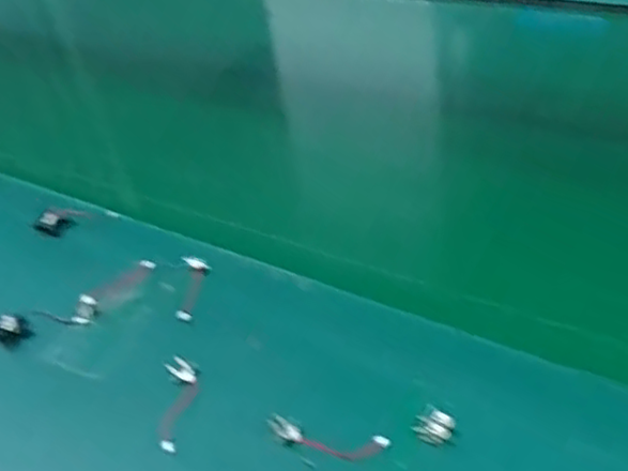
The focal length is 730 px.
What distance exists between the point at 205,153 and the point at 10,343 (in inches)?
59.27

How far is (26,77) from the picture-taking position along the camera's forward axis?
70.51 inches

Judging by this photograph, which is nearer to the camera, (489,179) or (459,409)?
(459,409)

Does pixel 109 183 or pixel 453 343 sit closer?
pixel 453 343

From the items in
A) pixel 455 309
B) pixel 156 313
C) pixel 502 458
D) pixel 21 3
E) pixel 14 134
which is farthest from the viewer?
pixel 14 134

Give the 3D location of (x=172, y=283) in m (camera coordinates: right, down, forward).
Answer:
(-0.102, 0.034, 0.525)

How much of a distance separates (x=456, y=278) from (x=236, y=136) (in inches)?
41.86

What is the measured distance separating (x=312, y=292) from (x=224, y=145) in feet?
5.043

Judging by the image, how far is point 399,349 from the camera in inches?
17.08

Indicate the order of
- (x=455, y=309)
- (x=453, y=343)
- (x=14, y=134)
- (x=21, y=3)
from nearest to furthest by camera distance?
(x=453, y=343) → (x=455, y=309) → (x=21, y=3) → (x=14, y=134)

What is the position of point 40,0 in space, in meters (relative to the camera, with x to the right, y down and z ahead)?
(-0.616, -0.528, 1.637)

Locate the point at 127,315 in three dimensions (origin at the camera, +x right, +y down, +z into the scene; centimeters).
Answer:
(-12.7, 5.4, 49.8)

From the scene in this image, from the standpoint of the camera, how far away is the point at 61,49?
172.1 cm

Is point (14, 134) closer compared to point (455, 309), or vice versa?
point (455, 309)

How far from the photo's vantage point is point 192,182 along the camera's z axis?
1960mm

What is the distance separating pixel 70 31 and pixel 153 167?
15.94 inches

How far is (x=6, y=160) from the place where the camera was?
183.9 cm

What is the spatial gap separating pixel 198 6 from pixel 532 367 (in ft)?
5.072

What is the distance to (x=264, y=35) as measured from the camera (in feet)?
6.224

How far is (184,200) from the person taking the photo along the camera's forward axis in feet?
6.480

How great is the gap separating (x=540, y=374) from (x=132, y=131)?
5.346 ft

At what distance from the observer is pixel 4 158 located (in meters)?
1.840

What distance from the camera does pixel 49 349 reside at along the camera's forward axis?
0.489m
